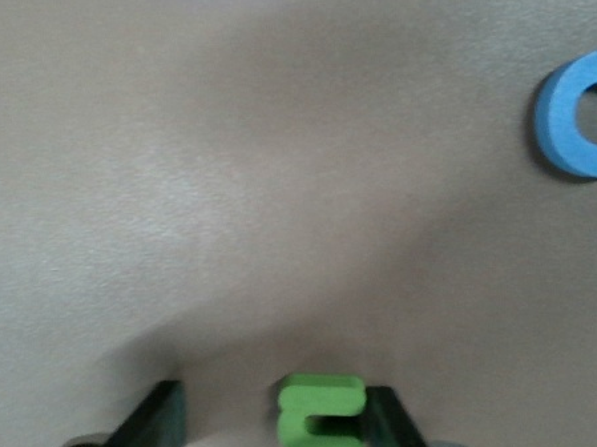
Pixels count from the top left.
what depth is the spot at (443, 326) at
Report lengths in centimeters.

14.6 cm

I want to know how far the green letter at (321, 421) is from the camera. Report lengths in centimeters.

15.0 cm

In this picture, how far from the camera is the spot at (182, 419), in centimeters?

15.0 cm

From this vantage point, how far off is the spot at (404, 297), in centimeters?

14.5 cm

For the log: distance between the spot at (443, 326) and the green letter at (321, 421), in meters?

0.045 m

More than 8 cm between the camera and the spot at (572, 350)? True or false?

true

